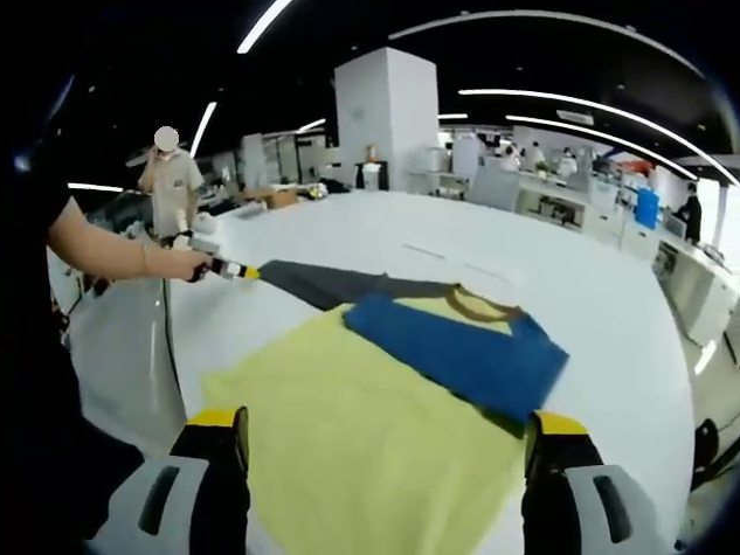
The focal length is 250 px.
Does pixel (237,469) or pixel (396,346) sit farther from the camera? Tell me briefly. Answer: Of pixel (237,469) and pixel (396,346), the camera is farther from pixel (396,346).
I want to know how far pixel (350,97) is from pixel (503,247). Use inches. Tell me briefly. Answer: Straight-line distance, pixel (350,97) to pixel (503,247): 127.9 inches.
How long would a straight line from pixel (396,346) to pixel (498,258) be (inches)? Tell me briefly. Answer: The actual distance between pixel (396,346) and pixel (498,258) is close to 14.7 inches.
